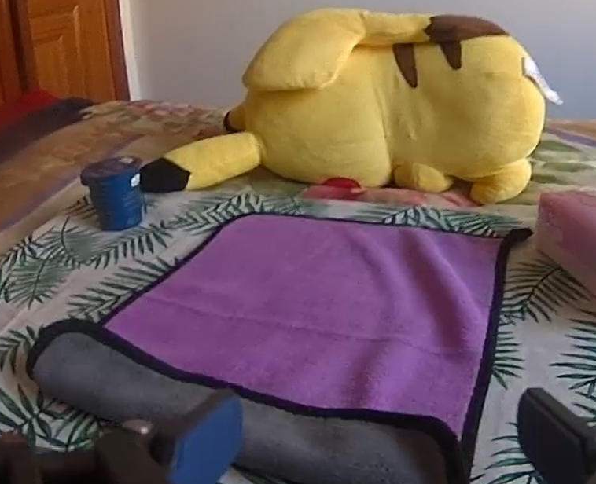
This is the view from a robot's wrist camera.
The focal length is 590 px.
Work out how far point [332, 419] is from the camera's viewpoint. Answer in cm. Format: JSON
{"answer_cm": 31.7}
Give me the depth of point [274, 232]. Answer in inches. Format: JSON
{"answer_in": 22.3}
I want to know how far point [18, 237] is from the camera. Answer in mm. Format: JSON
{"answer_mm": 647}
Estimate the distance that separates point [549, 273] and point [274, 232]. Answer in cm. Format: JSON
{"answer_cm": 26.0}
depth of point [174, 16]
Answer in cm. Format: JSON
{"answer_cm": 190.4}
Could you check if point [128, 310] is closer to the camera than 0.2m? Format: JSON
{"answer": false}
